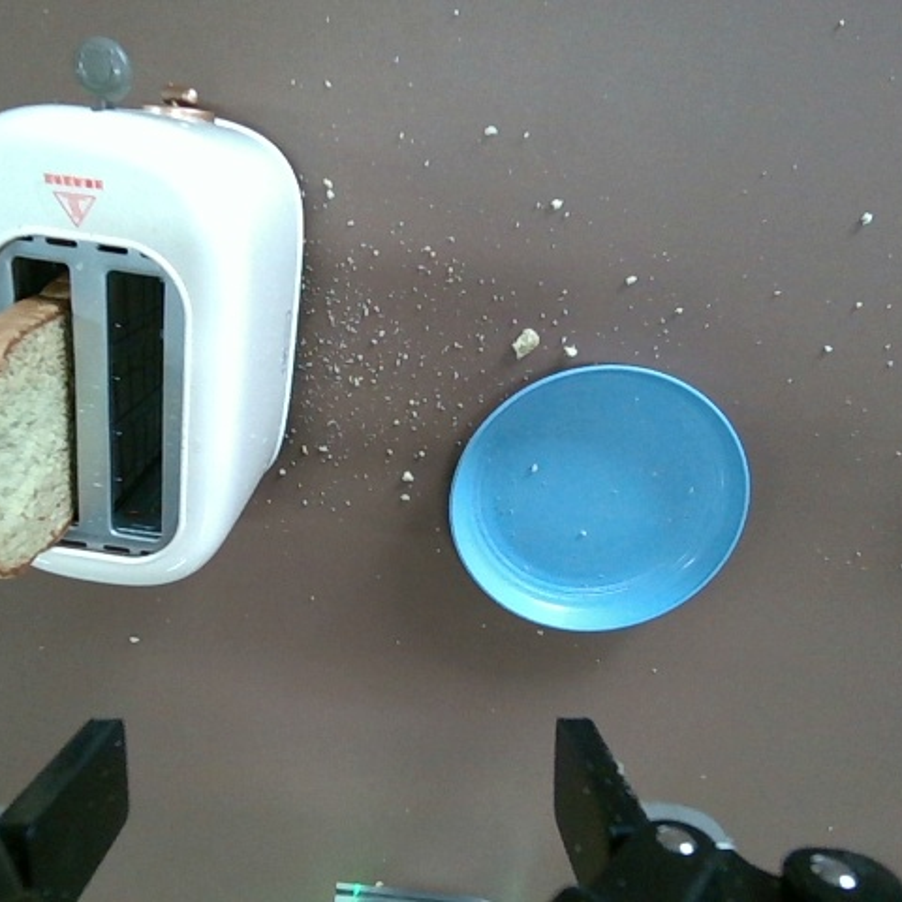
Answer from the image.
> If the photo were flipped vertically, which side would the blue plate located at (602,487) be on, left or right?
right
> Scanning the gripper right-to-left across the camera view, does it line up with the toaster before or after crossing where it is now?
after
